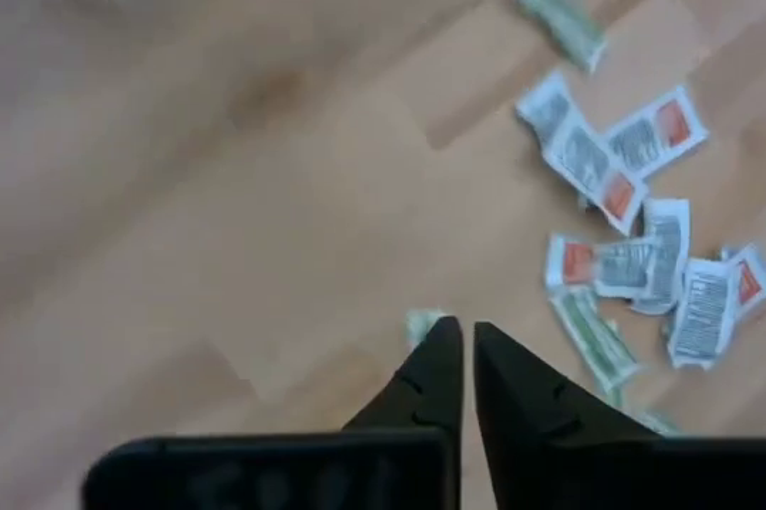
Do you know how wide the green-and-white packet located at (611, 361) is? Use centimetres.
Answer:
2.1 centimetres
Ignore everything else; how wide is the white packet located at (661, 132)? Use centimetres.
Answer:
3.3 centimetres
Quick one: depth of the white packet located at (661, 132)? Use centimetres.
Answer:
24.2 centimetres
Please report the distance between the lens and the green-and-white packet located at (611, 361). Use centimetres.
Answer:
24.6 centimetres
